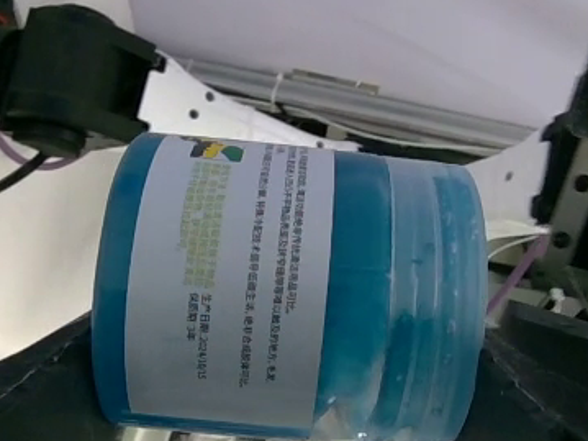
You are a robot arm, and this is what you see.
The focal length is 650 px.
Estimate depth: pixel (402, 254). Roughly 113 mm.
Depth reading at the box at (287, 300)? Roughly 110 mm from the viewpoint.
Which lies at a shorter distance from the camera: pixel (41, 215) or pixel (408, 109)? Pixel (41, 215) is closest.
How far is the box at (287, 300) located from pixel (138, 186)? Straight line: 34 mm.
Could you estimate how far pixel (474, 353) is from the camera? Close to 112 mm.
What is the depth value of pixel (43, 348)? Roughly 113 mm from the viewpoint.
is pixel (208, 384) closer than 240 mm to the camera yes
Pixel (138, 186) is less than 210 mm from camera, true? yes
